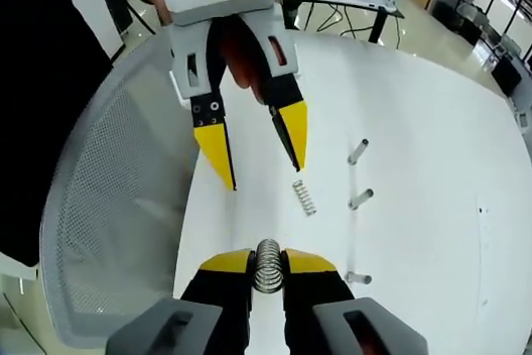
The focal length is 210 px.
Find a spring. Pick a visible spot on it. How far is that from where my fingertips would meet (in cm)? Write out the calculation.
Where the fingertips would meet: at (270, 256), depth ≈ 12.5 cm
Spring: at (299, 187), depth ≈ 30.9 cm
Forward = object depth − fingertip depth = 30.9 − 12.5 = 18.4 cm
Right of the fingertips ≈ 4.8 cm
Down from the fingertips ≈ -2.1 cm
Straight-line distance = √(forward² + right² + down²) = √(18.4² + 4.8² + (-2.1)²) = 19.1 cm
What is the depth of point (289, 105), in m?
0.143
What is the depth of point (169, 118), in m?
0.328
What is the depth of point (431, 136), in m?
0.353
